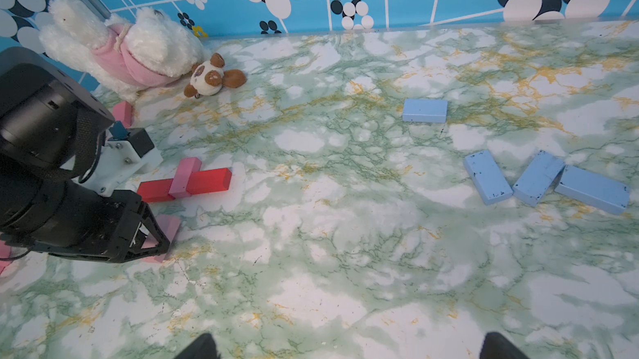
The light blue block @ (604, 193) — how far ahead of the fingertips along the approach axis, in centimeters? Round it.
Something like 20 centimeters.
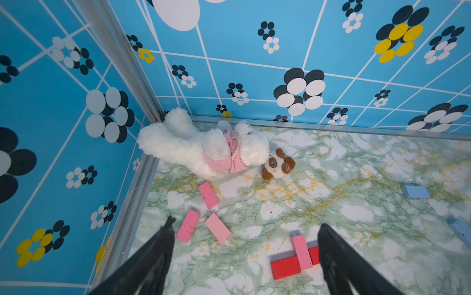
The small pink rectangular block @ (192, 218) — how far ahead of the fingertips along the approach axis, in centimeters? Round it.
Something like 21 centimeters.
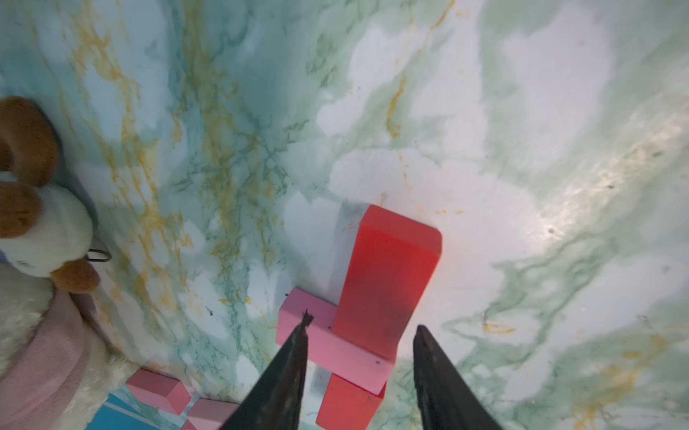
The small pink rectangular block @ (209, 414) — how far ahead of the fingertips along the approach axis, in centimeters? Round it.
Something like 5 centimeters.
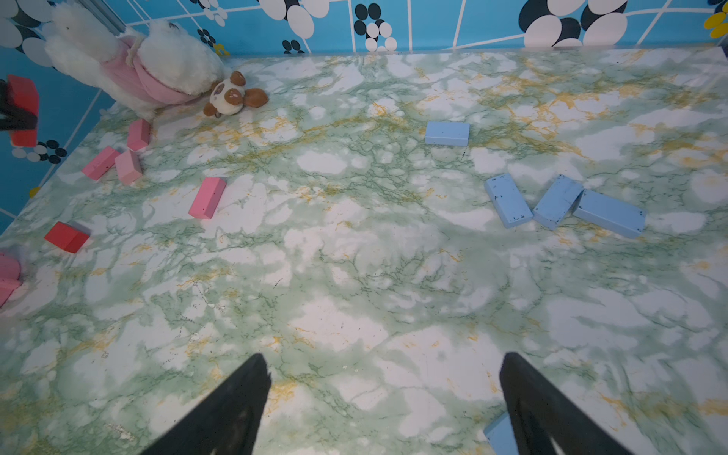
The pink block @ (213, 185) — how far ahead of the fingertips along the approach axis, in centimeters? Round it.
Something like 30 centimeters.
